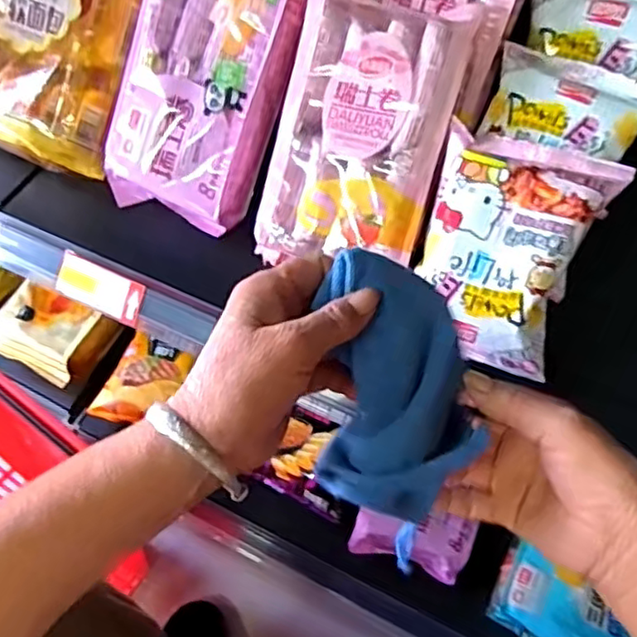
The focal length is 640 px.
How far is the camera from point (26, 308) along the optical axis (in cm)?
89.5

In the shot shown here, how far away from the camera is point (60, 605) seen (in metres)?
0.297

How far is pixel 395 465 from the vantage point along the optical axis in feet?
1.128

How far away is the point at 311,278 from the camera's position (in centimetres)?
35.7

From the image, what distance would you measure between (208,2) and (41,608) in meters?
0.497

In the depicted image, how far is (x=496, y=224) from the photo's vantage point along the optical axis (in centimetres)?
49.2

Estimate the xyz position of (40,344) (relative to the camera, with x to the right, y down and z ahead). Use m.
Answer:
(-0.384, 0.037, 0.876)

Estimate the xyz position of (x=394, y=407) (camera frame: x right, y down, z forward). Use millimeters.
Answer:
(41, 50, 351)

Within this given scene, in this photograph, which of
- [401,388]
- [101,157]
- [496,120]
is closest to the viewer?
[401,388]

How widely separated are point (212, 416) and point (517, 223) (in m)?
0.296

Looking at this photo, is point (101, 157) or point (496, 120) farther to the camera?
point (101, 157)

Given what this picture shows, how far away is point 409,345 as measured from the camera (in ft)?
1.183

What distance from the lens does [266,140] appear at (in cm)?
59.1

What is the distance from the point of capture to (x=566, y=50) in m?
0.560

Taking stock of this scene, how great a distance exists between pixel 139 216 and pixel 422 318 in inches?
14.99

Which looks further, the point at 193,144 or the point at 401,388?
the point at 193,144

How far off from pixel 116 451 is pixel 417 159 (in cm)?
33.4

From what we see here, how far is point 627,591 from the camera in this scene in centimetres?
31.0

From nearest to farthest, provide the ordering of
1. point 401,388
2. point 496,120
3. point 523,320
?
point 401,388 → point 523,320 → point 496,120

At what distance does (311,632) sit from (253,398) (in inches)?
23.89

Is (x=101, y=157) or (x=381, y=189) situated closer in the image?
(x=381, y=189)

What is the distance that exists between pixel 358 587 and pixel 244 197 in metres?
0.517

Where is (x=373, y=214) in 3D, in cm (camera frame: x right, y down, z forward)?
(4.3, -7.9, 52.6)
